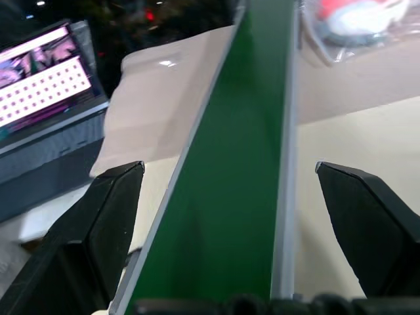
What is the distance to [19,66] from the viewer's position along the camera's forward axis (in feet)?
1.970

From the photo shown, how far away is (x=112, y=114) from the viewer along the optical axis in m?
0.459

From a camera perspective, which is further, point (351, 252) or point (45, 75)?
point (45, 75)

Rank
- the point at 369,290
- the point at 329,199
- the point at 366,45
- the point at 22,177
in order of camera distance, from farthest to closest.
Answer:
the point at 22,177 → the point at 366,45 → the point at 329,199 → the point at 369,290

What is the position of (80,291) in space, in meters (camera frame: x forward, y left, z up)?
(0.063, 0.032, -0.033)

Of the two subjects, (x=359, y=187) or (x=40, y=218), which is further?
(x=40, y=218)

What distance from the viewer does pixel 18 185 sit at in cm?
52.4

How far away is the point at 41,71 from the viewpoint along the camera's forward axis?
60.7cm

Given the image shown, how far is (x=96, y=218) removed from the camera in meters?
0.065

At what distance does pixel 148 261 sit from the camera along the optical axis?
14.4cm

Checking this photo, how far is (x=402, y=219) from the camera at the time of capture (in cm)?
6.4

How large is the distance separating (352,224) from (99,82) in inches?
25.91

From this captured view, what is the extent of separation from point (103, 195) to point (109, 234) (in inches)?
0.42

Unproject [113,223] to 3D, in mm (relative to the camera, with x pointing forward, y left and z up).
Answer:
(73, 27, -19)

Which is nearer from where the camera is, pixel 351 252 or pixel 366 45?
pixel 351 252

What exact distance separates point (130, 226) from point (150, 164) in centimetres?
25.2

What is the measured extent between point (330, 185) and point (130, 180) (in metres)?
0.073

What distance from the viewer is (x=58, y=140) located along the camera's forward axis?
572 mm

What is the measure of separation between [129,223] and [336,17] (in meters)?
0.441

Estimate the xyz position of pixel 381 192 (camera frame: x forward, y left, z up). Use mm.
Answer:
(73, -49, -10)

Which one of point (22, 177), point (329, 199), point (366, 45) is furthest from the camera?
point (22, 177)

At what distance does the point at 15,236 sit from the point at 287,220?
0.509 metres

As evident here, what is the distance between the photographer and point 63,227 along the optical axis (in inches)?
2.50
